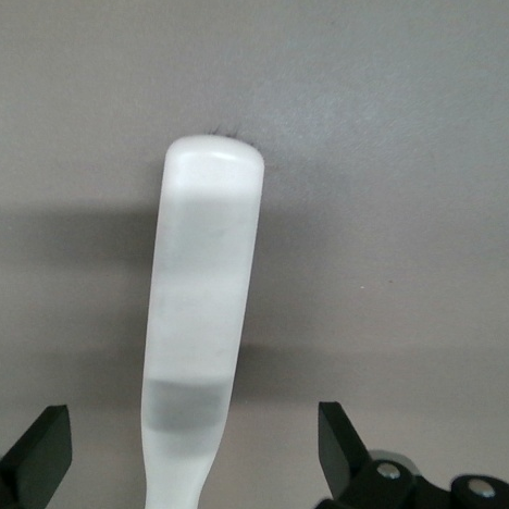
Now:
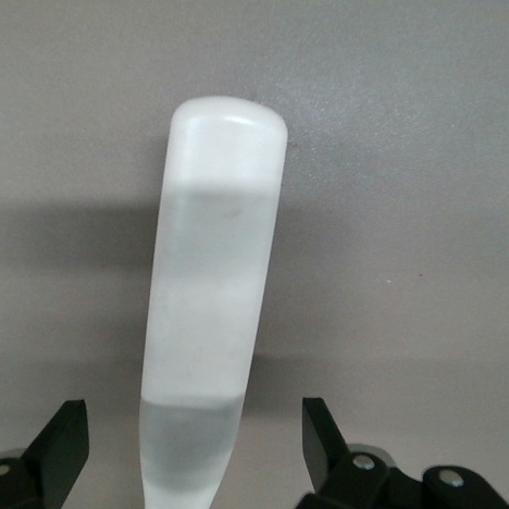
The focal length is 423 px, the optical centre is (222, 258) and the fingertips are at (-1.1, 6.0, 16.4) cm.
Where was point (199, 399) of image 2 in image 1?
[192, 384]
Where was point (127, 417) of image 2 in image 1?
[130, 402]
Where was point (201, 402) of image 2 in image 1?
[194, 387]
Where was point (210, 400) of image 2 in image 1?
[202, 385]
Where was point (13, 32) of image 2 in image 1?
[27, 72]
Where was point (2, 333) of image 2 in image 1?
[14, 326]
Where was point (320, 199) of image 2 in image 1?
[300, 215]
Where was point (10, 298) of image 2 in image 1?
[21, 295]
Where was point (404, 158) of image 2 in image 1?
[373, 178]
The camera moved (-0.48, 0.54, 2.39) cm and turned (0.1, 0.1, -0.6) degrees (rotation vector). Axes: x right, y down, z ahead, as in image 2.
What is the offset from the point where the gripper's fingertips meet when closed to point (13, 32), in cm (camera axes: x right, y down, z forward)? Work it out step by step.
Match in image 1: (27, 72)
Lens distortion: small
With the camera's turn undone = (27, 72) rotated by (-0.1, -0.1, 0.6) degrees = (28, 71)
Shift in y = 71 - 32 = 39 px
Pixels from centre = 71 - 258 = -187 px
Depth = (focal length * move down - pixels from centre * move ahead) / shift = (423 * 0.54 - (-187) * 2.39) / 39 = (228.42 - (-446.93)) / 39 = 675.35 / 39 = 17.3 cm
Right of the camera ~ -8.7 cm
Down from the camera ~ -9.4 cm
From the fingertips = (right, down, depth) - fingertips = (-8.7, -9.4, 17.3) - (-1.1, 6.0, 16.4) = (-7.6, -15.4, 0.9) cm
If I closed now, would that point be between the fingertips? no
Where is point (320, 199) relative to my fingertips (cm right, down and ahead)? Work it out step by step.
Match in image 1: (300, 215)
Lens distortion: small
With the camera's turn undone = (300, 215) rotated by (-0.1, -0.1, 0.6) degrees = (300, 217)
Shift in x = 300 - 320 = -20 px
Pixels from centre = 300 - 222 = 78 px
Depth = (focal length * move right - pixels from centre * move ahead) / shift = (423 * (-0.48) - 78 * 2.39) / (-20) = (-203.04 - 186.42) / (-20) = -389.46 / (-20) = 19.5 cm
Right of the camera = (x - centre x) * depth / focal length = (320 - 222) * 19.5 / 423 = 4.5 cm
Down from the camera = (y - centre y) * depth / focal length = (199 - 258) * 19.5 / 423 = -2.7 cm
From the fingertips = (right, down, depth) - fingertips = (4.5, -2.7, 19.5) - (-1.1, 6.0, 16.4) = (5.6, -8.7, 3.1) cm
If I closed now, would that point be between the fingertips? no
